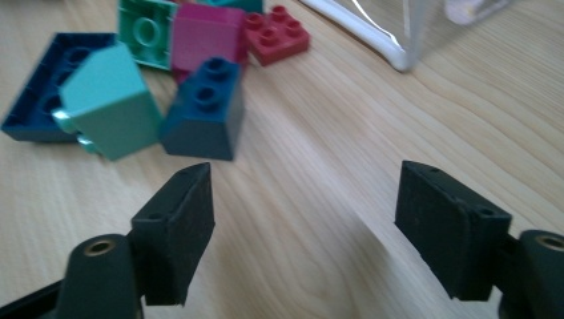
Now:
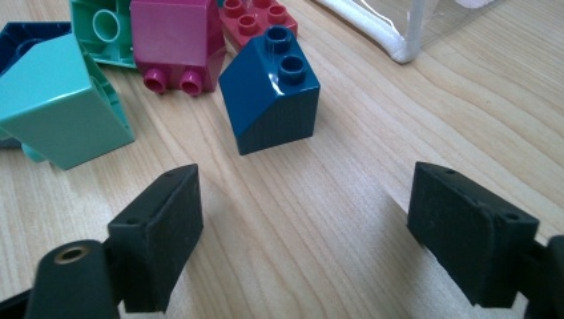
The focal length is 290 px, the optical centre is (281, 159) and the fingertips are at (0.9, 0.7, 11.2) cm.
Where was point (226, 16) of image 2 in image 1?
[250, 29]
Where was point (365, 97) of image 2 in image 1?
[371, 101]
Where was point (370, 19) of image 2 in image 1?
[373, 32]
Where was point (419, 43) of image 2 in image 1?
[417, 54]
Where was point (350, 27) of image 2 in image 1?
[355, 39]
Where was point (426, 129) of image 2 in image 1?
[424, 128]
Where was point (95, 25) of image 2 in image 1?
[135, 31]
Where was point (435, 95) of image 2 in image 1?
[431, 99]
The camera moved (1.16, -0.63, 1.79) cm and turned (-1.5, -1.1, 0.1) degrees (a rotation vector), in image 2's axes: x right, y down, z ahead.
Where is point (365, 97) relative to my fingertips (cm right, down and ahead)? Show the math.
In image 1: (371, 101)
Lens distortion: small
Without the rotation = (371, 101) rotated by (1.5, 1.1, -0.1) degrees = (378, 93)
Shift in x = 378 - 365 = 13 px
Pixels from centre = 378 - 281 = 97 px
Depth = (focal length · move right - pixels from centre · move ahead) / shift = (290 · 1.16 - 97 · 1.79) / 13 = (336.4 - 173.63) / 13 = 162.77 / 13 = 12.5 cm
Right of the camera = (x - centre x) · depth / focal length = (365 - 281) · 12.5 / 290 = 3.6 cm
Down from the camera = (y - centre y) · depth / focal length = (97 - 159) · 12.5 / 290 = -2.7 cm
From the fingertips = (right, down, depth) - fingertips = (3.6, -2.7, 12.5) - (0.9, 0.7, 11.2) = (2.7, -3.4, 1.3) cm
Between the fingers? no
